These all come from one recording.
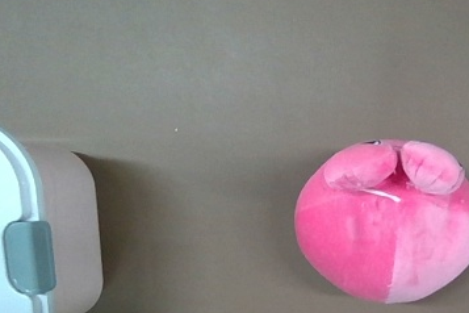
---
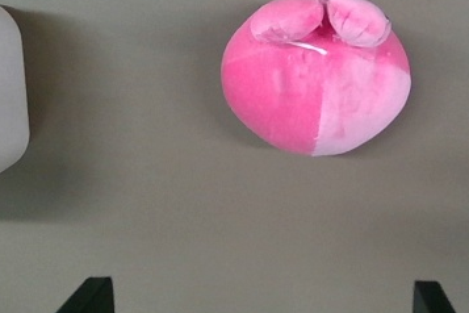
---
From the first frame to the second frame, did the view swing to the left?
no
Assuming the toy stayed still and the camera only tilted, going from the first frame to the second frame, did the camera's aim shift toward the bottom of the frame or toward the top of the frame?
toward the bottom of the frame
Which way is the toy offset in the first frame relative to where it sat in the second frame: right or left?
right
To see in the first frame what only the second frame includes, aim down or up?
down
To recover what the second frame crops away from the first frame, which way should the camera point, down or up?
up
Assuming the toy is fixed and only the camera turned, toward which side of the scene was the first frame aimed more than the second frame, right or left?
left
